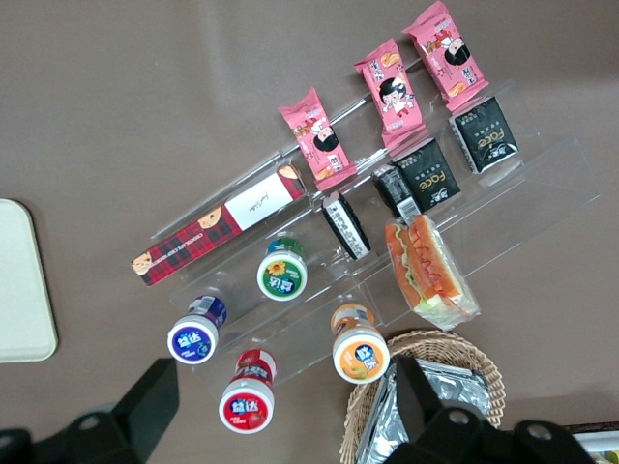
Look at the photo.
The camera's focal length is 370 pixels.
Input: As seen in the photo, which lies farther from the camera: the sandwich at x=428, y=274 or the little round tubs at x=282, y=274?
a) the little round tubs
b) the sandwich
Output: a)
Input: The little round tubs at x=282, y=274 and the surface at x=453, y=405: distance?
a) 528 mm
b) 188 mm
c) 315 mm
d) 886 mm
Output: c)
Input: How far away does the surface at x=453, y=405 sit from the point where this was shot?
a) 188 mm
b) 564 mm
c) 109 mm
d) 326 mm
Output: c)
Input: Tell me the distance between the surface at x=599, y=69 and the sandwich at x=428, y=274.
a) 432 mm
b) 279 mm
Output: a)
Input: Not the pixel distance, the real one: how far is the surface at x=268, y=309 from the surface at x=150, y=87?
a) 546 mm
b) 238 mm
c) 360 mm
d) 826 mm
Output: c)
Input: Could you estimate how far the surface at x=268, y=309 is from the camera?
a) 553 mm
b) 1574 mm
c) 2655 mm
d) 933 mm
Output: a)
